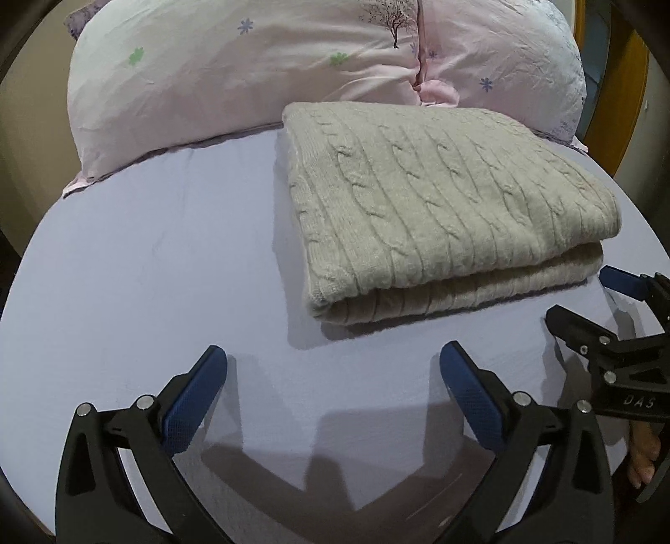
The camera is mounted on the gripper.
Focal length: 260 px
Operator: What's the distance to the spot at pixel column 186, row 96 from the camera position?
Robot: approx. 7.7in
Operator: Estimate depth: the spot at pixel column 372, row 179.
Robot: approx. 4.3in
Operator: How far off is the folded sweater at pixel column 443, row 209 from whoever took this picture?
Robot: approx. 4.1in
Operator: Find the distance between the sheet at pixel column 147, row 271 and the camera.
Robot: approx. 5.4in
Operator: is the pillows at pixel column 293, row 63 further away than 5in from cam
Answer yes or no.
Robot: yes
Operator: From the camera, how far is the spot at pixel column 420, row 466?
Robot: approx. 3.2in
